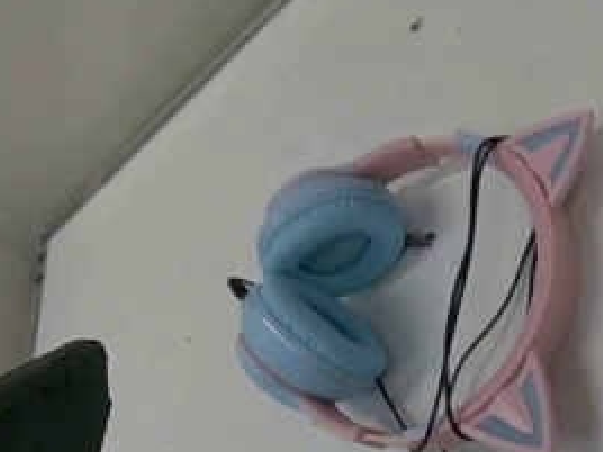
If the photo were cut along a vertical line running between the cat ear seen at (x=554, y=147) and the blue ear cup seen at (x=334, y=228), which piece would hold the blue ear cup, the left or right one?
left

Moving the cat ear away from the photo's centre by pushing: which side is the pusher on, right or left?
left

